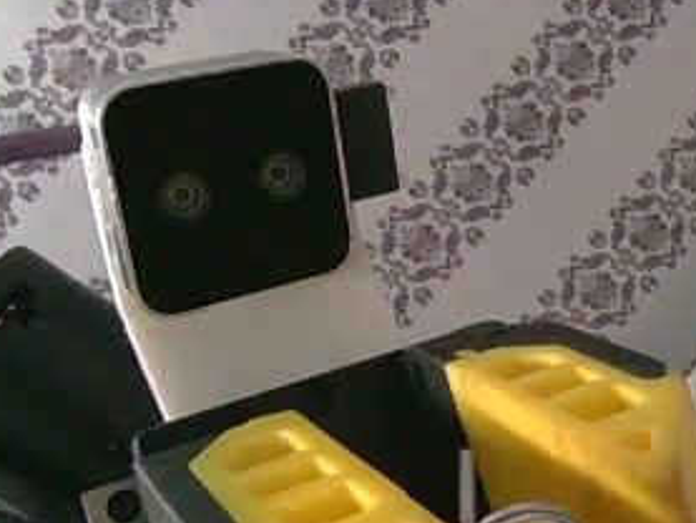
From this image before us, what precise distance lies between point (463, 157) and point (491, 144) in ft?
0.075

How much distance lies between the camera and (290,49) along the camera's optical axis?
2.337 feet

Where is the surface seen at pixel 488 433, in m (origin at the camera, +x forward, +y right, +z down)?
(0.161, 0.023, 0.028)

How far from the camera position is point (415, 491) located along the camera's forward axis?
7.25 inches

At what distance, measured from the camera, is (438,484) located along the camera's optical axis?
0.609ft

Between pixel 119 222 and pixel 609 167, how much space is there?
0.622m

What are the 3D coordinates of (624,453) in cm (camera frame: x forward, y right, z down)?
(12.7, 3.6, 2.5)

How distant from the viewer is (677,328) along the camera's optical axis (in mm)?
766

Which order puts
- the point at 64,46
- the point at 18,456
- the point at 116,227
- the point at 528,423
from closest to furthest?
1. the point at 528,423
2. the point at 116,227
3. the point at 18,456
4. the point at 64,46

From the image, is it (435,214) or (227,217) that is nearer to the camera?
(227,217)

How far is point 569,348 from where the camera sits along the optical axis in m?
0.167

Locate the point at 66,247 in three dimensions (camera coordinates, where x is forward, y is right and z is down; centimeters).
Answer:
(73.0, -19.9, -1.0)

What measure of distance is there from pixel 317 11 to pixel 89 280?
0.254m

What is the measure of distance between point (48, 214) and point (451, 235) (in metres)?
0.289

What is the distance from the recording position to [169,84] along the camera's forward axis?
0.170m

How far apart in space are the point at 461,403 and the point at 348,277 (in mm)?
35

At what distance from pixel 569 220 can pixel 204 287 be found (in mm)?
602

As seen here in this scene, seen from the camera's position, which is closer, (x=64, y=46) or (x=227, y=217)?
(x=227, y=217)

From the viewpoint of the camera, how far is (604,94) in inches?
28.79

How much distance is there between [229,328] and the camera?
18.3 centimetres

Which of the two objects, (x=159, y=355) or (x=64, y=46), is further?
(x=64, y=46)

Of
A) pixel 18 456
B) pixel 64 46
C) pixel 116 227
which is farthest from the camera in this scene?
pixel 64 46

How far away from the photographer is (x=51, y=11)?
2.289 ft
